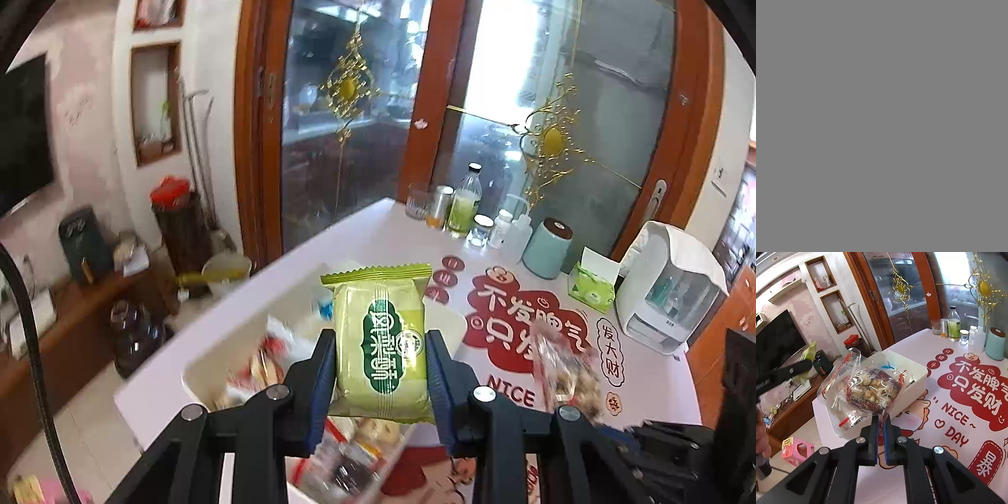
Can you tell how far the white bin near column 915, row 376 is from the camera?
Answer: About 401 mm.
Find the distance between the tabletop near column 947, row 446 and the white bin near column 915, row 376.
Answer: About 251 mm.
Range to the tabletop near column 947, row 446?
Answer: About 229 mm.
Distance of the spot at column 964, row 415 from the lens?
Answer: About 271 mm.
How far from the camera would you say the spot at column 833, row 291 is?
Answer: About 1195 mm.
